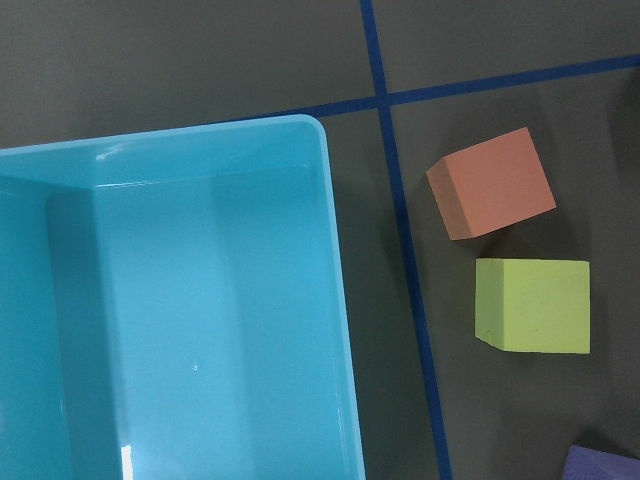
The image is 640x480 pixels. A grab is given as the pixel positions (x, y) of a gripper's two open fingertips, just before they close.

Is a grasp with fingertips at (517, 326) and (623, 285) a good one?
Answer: No

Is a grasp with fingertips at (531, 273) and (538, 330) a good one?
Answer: No

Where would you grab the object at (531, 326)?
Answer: [[525, 246], [544, 357]]

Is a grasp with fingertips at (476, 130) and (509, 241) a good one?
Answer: Yes

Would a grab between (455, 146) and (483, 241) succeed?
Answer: Yes

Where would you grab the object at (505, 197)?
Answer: [[471, 131], [499, 245]]

